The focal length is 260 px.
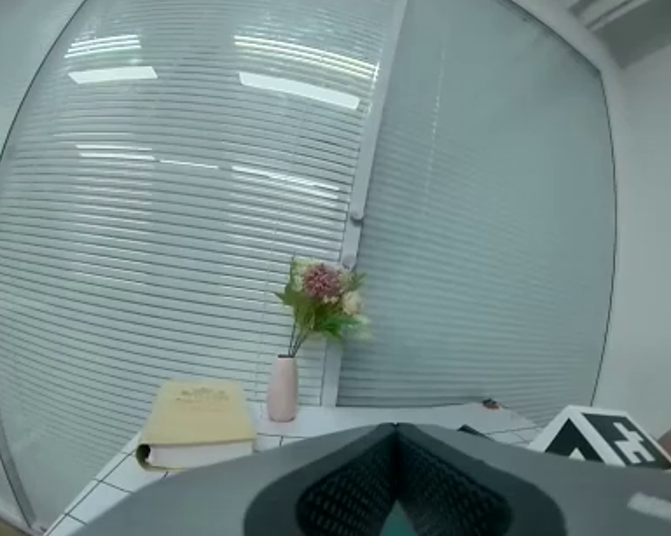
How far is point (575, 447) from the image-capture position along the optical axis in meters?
0.084

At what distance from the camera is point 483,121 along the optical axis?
26.79 inches

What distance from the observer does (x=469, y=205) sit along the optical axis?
0.654 metres

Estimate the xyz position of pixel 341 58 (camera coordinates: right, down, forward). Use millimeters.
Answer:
(-11, -574, 643)

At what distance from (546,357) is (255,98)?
3.742 ft

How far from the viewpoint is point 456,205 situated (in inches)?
25.63

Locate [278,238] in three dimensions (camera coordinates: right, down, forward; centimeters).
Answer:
(-12.6, -6.6, 59.9)

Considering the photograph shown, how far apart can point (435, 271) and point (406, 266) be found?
8.2cm

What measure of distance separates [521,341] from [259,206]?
2.668ft

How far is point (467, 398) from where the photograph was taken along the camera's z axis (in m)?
0.618

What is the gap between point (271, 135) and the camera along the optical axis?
2.008 feet

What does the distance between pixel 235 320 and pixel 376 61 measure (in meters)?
0.763

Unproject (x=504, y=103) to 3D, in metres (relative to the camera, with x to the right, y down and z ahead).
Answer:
(0.522, -0.573, 0.697)

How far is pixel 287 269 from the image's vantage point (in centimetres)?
59.6

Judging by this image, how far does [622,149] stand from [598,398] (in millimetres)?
1202

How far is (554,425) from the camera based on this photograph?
4.18 inches

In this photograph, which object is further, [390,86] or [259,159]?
[390,86]

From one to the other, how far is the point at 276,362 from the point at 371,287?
0.270 metres

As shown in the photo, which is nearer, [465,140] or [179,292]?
[179,292]

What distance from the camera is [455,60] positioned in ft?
2.256

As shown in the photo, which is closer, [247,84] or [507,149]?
[247,84]
